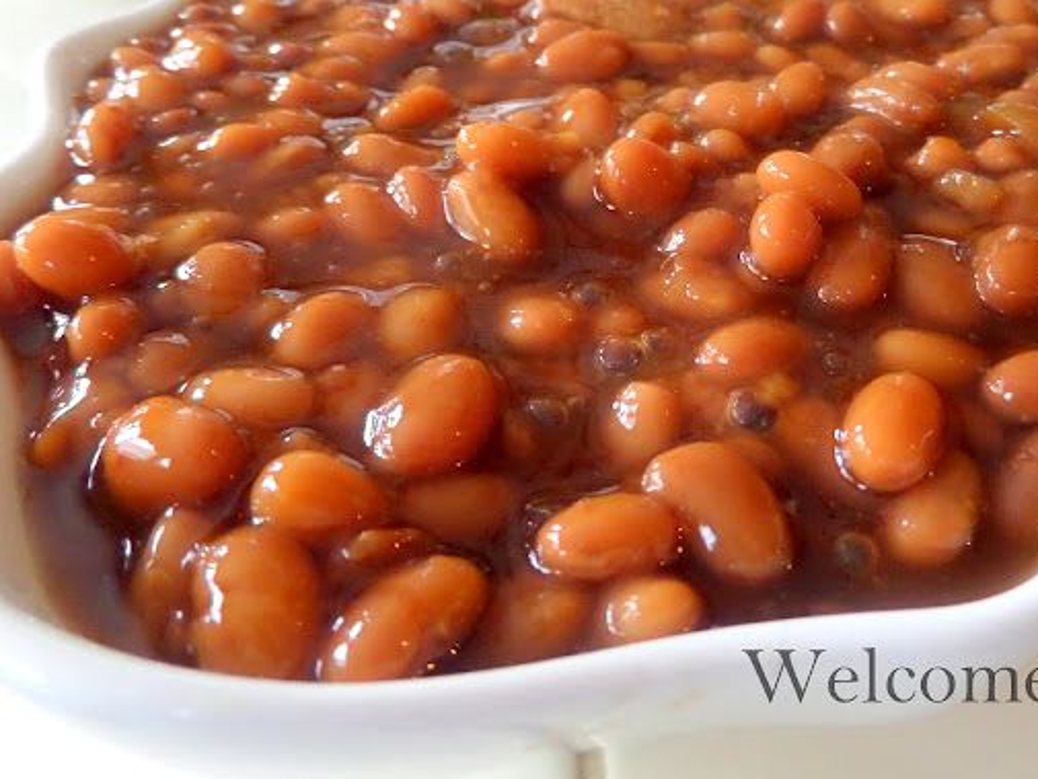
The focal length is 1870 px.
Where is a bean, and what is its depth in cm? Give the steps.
Pixel: (405, 621)
Edges: (317, 675), (482, 574)
Span in pixels = √((482 − 317)² + (675 − 574)²) = 193 px
True span ≈ 1.2 cm
Depth = focal length × true span ÷ span in pixels = 1870 × 1.2 ÷ 193 = 11.6 cm
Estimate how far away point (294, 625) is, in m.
0.12
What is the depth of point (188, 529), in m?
0.12
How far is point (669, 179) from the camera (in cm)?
14.6
